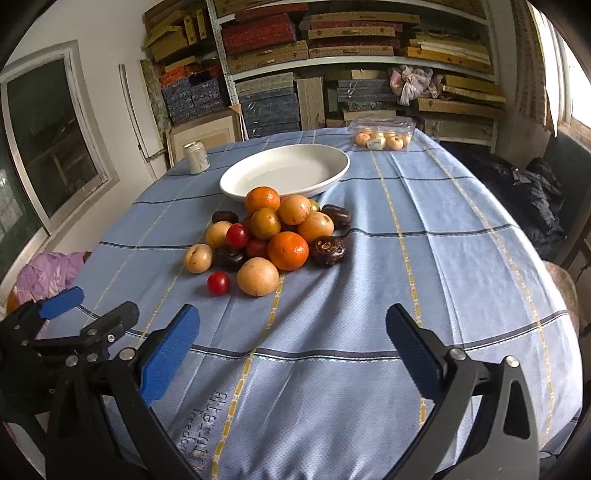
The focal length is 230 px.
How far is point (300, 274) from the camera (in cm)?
26.0
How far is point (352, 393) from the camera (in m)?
0.147
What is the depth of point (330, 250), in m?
0.254
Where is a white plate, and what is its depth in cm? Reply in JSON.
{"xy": [306, 169], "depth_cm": 46.3}
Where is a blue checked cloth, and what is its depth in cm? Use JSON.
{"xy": [294, 384], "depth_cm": 16.2}
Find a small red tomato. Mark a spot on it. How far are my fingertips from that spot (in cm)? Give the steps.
Where the fingertips would meet: pixel (293, 305), depth: about 12.9 cm
Small red tomato: pixel (218, 282), depth: about 24.8 cm
Forward = object depth - fingertip depth = 24.8 - 12.9 = 11.9 cm
Right of the fingertips: about -8.5 cm
Down from the fingertips: about 0.9 cm
Total distance = sqrt(forward^2 + right^2 + down^2) = sqrt(11.9^2 + (-8.5)^2 + 0.9^2) = 14.7 cm
